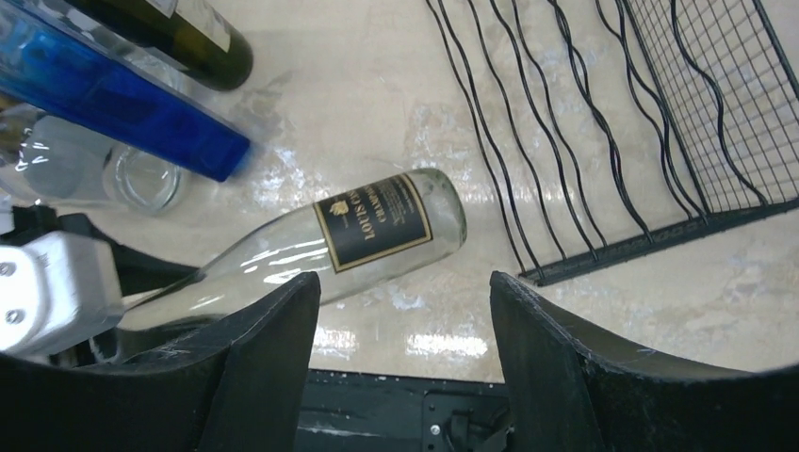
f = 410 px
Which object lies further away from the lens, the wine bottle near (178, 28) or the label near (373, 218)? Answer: wine bottle
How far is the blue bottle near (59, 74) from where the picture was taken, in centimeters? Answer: 30.1
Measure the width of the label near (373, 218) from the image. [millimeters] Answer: 78
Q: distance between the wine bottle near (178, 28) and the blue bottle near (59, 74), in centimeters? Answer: 10.5
